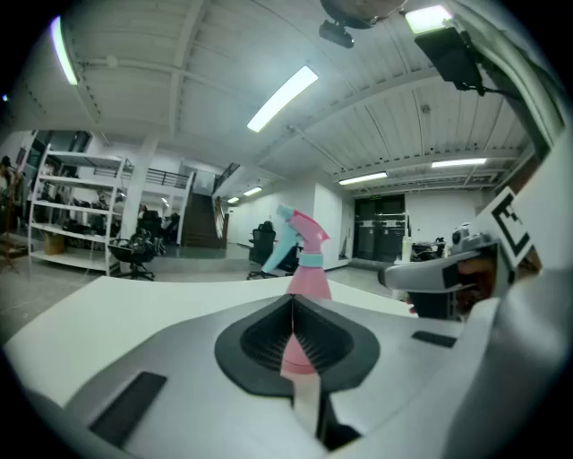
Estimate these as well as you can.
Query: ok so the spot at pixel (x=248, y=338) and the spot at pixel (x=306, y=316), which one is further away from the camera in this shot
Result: The spot at pixel (x=306, y=316), it's more distant.
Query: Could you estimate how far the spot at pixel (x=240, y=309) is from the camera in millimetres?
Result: About 78 mm from the camera.
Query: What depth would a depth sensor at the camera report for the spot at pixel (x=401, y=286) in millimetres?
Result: The depth is 110 mm.
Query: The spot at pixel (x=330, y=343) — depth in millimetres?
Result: The depth is 62 mm.
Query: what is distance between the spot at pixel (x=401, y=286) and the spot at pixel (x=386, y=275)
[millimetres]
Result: Roughly 20 mm.
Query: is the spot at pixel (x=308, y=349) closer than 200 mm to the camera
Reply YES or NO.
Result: YES
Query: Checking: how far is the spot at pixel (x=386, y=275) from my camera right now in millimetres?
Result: It's 127 mm away.
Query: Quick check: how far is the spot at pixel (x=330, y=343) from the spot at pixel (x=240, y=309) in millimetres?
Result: Roughly 59 mm.
